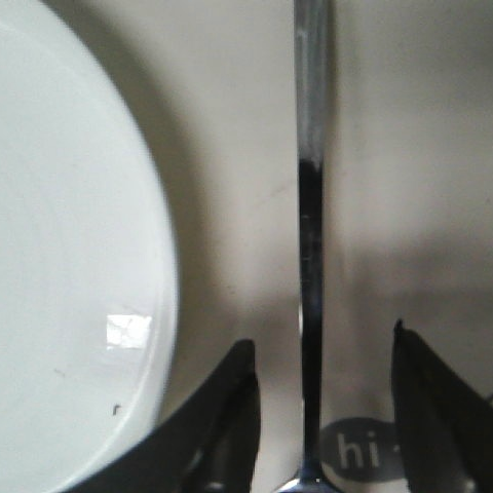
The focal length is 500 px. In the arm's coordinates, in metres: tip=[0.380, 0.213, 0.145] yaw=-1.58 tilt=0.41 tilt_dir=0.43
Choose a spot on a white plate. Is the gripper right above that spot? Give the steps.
White plate: pixel (83, 266)
Where the gripper would land: (345, 349)
Error right in the image ≈ -0.075 m
Error up in the image ≈ 0.024 m
Image right, in the arm's axes = (cos(yaw), sin(yaw)) = (cos(-1.58), sin(-1.58)) = (-0.009, -1.000)
Image up, in the arm's axes = (-sin(yaw), cos(yaw)) = (1.000, -0.009)
Move = error right × image right + error up × image up = -0.075 × (-0.009, -1.000) + 0.024 × (1.000, -0.009) = (0.025, 0.075) m
New position = tip + move = (0.380, 0.213) + (0.025, 0.075) = (0.405, 0.288) m
Length of the move = √(0.025² + 0.075²) = 0.079 m
Lined up (within 0.02 m)? 0.079 ≥ 0.02, so no
